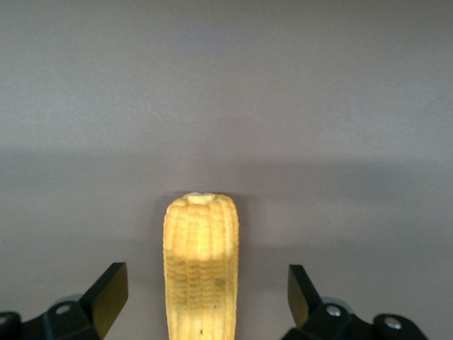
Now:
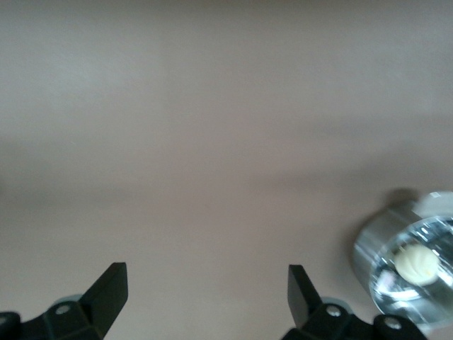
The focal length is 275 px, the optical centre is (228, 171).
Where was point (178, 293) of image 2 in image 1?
out of view
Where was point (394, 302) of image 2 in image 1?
out of view
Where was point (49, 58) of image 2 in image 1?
out of view
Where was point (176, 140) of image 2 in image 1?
[140, 263]
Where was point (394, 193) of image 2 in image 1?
out of view
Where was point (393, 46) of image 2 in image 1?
out of view
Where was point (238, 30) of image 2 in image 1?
[310, 28]
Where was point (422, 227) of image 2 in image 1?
out of view
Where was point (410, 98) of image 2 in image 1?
out of view
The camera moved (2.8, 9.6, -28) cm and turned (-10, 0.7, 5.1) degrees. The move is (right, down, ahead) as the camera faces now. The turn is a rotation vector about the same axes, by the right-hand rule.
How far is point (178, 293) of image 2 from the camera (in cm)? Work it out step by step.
Same point in image 1: out of view, so can't triangulate
Depth by eye ≈ 60.0 cm
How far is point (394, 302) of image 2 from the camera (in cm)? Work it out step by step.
Same point in image 1: out of view, so can't triangulate
Depth by eye ≈ 59.0 cm
